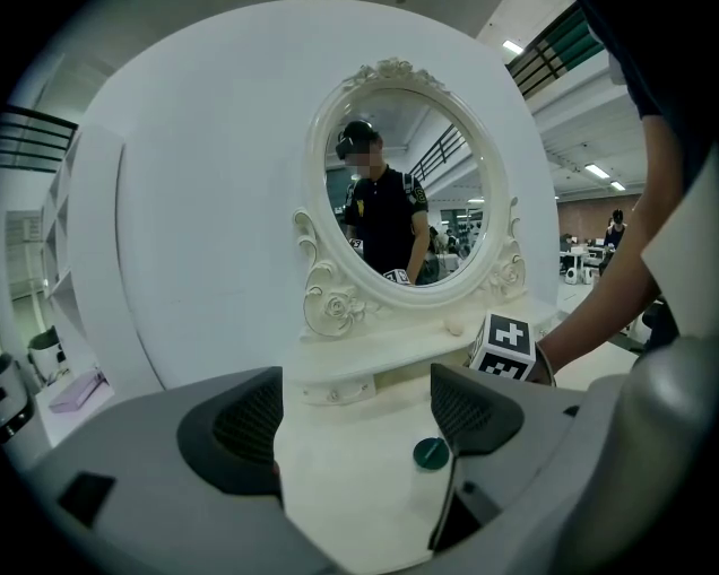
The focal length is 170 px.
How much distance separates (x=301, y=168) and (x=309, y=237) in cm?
16.7

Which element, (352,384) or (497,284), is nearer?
(352,384)

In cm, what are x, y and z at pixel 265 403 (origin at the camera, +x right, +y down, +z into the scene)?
(-4.2, 5.2, 6.2)

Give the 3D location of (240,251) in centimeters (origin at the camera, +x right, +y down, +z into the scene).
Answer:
(-31.8, -9.6, 39.8)

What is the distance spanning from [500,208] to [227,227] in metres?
0.766

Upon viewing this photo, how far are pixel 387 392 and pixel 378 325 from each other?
0.162 m

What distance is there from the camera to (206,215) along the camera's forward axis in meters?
0.370

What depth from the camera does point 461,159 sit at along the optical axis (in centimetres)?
287.6

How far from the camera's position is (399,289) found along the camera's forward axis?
39.9 centimetres

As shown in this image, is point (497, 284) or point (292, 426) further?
point (497, 284)

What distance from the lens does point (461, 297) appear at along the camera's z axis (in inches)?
16.28

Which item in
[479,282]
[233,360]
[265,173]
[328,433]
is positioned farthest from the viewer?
[233,360]

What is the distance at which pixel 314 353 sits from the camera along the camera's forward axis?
0.389 meters

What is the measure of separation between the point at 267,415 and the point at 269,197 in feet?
1.477

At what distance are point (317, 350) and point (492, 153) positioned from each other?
73.2 centimetres

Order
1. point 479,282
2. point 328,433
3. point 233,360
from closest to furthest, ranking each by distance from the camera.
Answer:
point 328,433 → point 479,282 → point 233,360

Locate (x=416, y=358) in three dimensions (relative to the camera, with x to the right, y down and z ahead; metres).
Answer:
(0.114, 0.143, 0.321)

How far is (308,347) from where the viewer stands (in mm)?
416

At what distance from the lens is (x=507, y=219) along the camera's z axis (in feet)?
1.260

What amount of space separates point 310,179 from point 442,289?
0.412 metres

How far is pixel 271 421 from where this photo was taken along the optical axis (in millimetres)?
65

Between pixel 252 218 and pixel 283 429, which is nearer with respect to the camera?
pixel 283 429

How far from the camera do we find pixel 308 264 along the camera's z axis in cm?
38.9
